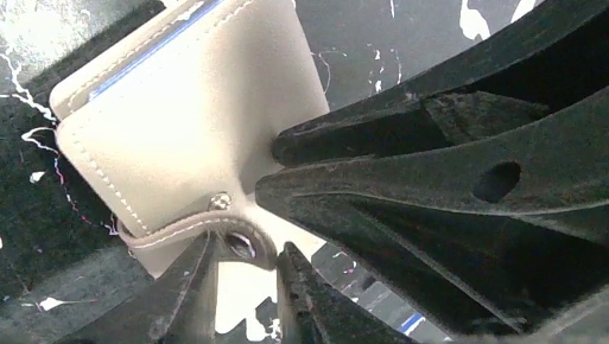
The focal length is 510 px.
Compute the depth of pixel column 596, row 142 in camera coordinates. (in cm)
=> 8.1
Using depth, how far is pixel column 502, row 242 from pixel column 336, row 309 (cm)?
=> 5.0
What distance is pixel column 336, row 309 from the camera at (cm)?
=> 9.2
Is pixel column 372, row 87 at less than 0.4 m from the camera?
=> yes
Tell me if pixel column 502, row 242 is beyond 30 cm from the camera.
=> no
